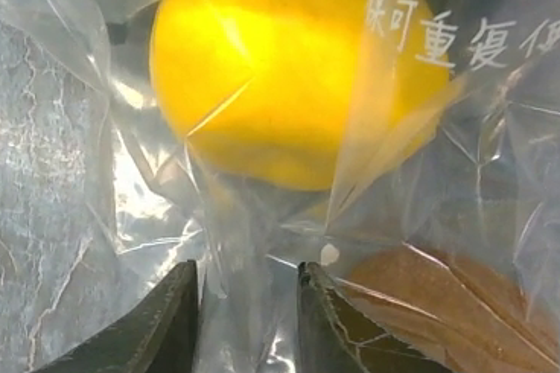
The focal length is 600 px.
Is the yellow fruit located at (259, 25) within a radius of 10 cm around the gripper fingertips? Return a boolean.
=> true
